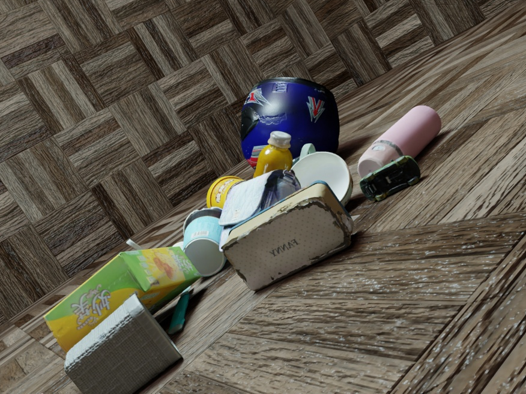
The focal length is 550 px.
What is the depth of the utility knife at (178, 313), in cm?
89.0
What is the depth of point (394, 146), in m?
0.88
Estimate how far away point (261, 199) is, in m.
0.86
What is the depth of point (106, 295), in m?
0.82
